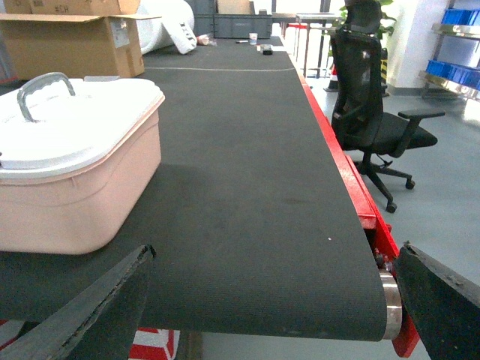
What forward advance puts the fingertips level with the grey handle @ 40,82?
0.341 m
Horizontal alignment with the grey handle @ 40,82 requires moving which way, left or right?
Left
